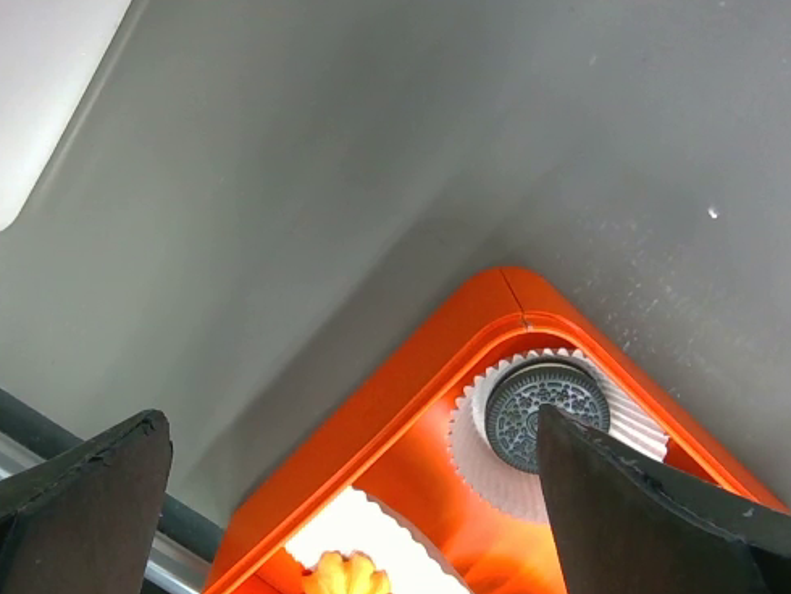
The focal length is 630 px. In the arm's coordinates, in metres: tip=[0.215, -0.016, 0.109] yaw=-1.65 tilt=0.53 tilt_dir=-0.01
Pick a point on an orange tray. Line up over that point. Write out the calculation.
Orange tray: pixel (381, 446)
Spot straight below the gripper: (363, 306)
Gap right in the image ≈ 0.007 m
Gap up in the image ≈ -0.028 m
Image right, in the arm's axes = (cos(yaw), sin(yaw)) = (cos(-1.65), sin(-1.65)) = (-0.079, -0.997)
Image up, in the arm's axes = (-sin(yaw), cos(yaw)) = (0.997, -0.079)
Move = gap right × image right + gap up × image up = 0.007 × (-0.079, -0.997) + (-0.028) × (0.997, -0.079) = (-0.028, -0.005) m
New position = tip + move = (0.215, -0.016) + (-0.028, -0.005) = (0.187, -0.021) m
Length of the move = √((-0.028)² + (-0.005)²) = 0.028 m
Lined up before moving (within 0.02 m)? 0.028 ≥ 0.02, so no
